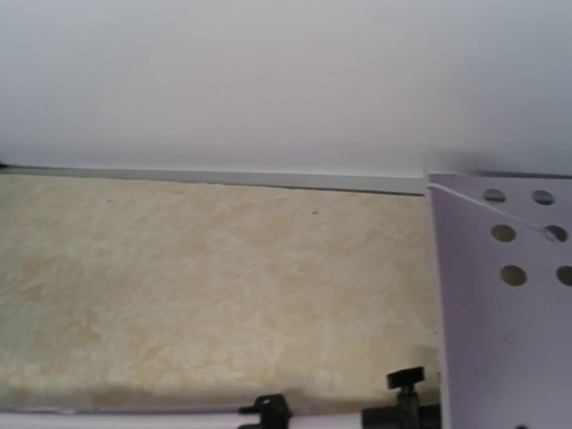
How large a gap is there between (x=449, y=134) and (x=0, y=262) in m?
0.59

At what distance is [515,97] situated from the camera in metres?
0.40

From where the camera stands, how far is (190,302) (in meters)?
0.47

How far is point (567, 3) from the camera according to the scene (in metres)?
0.32

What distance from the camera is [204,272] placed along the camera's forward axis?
0.49 meters

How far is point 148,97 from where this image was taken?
56.4cm

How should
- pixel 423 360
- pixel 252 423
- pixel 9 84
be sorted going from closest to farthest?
1. pixel 252 423
2. pixel 423 360
3. pixel 9 84

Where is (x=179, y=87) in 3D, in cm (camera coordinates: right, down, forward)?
(-11.9, -14.2, 53.3)

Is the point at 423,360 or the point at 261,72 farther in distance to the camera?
the point at 261,72

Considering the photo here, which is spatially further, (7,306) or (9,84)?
(9,84)

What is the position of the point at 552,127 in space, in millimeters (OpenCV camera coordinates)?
(238, -78, 403)

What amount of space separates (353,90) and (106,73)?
30.2cm

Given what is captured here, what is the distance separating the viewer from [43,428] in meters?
0.36

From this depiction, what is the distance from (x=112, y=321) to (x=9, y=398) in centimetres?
13.9

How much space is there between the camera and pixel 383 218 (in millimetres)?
468

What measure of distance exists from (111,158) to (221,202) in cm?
23.2

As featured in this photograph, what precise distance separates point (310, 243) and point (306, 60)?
0.17 meters

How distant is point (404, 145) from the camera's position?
0.48 metres

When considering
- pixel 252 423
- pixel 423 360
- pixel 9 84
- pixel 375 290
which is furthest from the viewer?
pixel 9 84

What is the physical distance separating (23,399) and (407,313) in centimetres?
38.4

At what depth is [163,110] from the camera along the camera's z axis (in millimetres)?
571

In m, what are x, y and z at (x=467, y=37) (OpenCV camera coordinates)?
(0.148, -0.145, 0.374)
